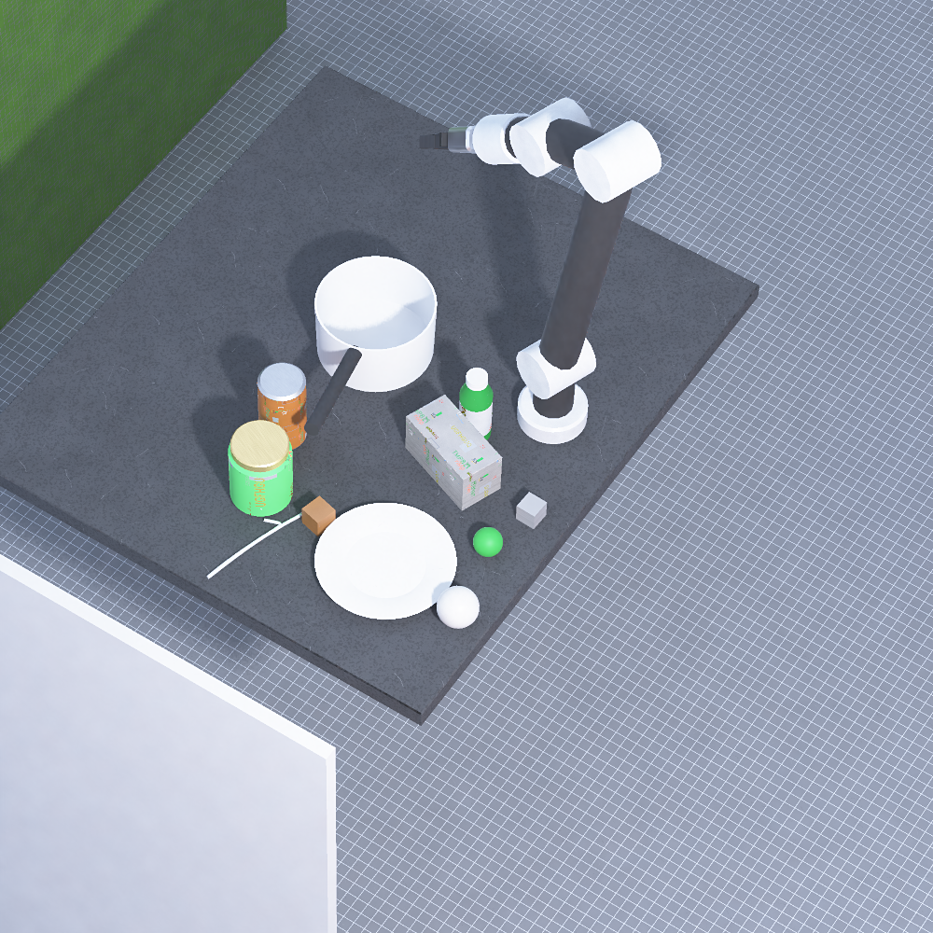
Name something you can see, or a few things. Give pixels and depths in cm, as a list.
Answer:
- box (453, 452): 472.8 cm
- jar (260, 468): 465.6 cm

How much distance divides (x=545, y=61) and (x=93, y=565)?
53.78 inches

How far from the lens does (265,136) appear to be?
515.3cm

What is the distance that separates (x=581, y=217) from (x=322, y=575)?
625mm

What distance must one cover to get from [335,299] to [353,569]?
17.51 inches

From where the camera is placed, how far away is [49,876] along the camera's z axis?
503.7 cm

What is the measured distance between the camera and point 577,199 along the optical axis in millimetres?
5097

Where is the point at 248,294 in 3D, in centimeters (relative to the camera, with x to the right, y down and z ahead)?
(-31.0, -24.5, 497.5)

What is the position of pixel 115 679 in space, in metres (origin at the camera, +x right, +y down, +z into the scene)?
(-0.448, 0.272, 4.456)

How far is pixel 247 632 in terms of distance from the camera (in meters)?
5.643

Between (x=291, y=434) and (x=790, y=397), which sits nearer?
(x=291, y=434)

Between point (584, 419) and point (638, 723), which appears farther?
point (638, 723)

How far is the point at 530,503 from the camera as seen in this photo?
4.734 m

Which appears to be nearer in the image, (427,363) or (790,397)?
(427,363)

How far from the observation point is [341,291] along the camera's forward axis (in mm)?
4930

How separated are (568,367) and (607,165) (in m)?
0.500

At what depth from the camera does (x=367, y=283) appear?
493.9 centimetres

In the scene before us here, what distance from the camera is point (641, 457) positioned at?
5.873 metres
